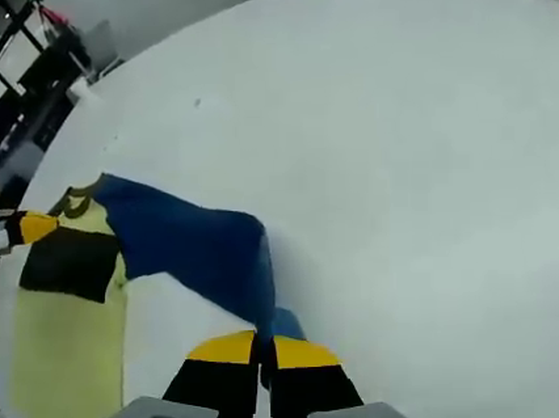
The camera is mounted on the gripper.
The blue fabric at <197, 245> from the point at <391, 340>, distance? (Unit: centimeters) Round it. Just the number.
20
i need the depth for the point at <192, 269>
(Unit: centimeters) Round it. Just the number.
26
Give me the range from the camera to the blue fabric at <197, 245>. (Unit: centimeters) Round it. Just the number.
27
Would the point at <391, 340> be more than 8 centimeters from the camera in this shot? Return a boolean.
True
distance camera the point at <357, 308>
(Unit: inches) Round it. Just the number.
8
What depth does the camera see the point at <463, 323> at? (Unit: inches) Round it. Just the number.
6
